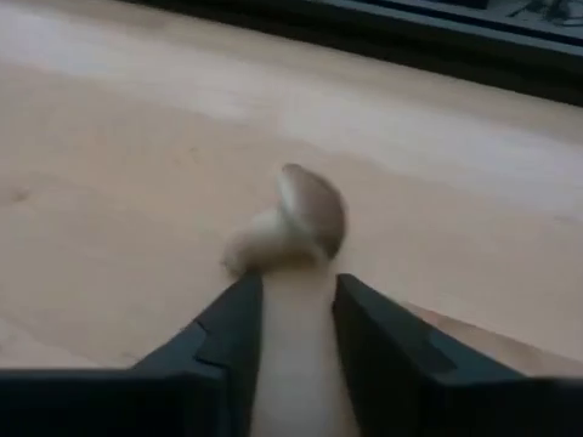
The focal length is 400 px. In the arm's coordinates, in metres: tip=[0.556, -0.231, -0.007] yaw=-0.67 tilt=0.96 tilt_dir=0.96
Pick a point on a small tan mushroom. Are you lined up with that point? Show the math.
Small tan mushroom: at (292, 225)
Where the gripper would land if it went straight down: (303, 288)
Offset right in the picture ≈ -0.003 m
Offset up in the picture ≈ 0.015 m
Picture right, in the arm's axes = (cos(yaw), sin(yaw)) = (cos(-0.67), sin(-0.67)) = (0.784, -0.621)
Picture up, in the arm's axes = (-sin(yaw), cos(yaw)) = (0.621, 0.784)
Move = offset right × picture right + offset up × picture up = -0.003 × (0.784, -0.621) + 0.015 × (0.621, 0.784) = (0.007, 0.014) m
New position = tip + move = (0.556, -0.231) + (0.007, 0.014) = (0.563, -0.217) m
Distance to move = √(0.007² + 0.014²) = 0.016 m
Lined up (within 0.02 m)? 0.016 < 0.02, so yes
